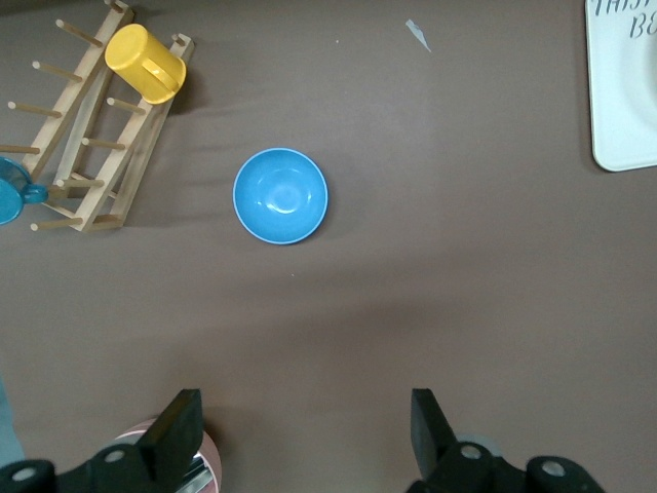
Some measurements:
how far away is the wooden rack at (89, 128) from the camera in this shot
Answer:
59.7 cm
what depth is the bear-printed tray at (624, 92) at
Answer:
56.2 cm
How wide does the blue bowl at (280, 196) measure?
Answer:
13.7 cm
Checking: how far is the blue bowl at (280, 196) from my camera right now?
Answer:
59.8 cm
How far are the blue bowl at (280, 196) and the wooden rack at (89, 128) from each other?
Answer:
30.8 cm
